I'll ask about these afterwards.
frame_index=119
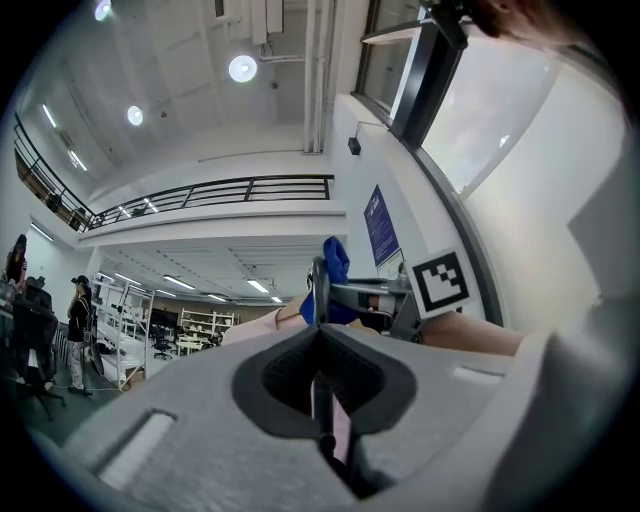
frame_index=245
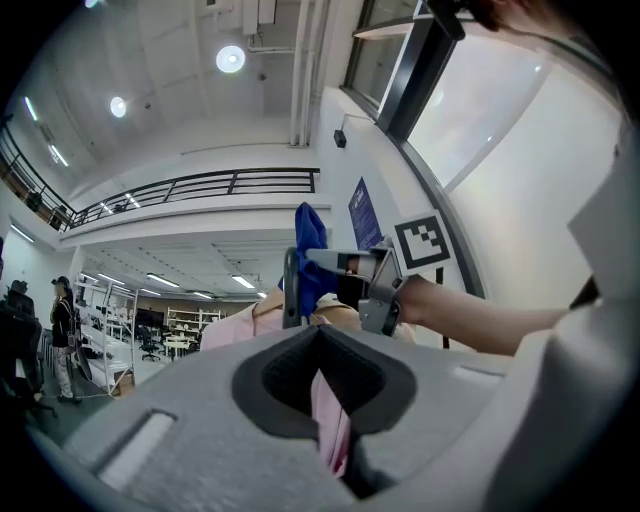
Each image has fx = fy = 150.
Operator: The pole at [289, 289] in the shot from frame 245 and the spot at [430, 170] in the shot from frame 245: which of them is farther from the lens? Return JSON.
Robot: {"value": "spot at [430, 170] in the shot from frame 245"}
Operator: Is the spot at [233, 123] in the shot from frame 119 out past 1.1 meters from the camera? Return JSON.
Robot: {"value": true}
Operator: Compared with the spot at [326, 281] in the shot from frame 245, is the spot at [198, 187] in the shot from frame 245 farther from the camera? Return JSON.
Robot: {"value": true}
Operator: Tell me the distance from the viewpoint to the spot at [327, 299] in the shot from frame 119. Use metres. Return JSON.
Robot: {"value_m": 0.21}
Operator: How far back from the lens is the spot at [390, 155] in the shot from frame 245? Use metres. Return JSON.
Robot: {"value_m": 0.77}
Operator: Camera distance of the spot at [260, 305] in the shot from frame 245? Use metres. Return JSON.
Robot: {"value_m": 0.32}
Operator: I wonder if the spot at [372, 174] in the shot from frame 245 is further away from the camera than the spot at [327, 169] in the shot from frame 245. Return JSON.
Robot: {"value": false}
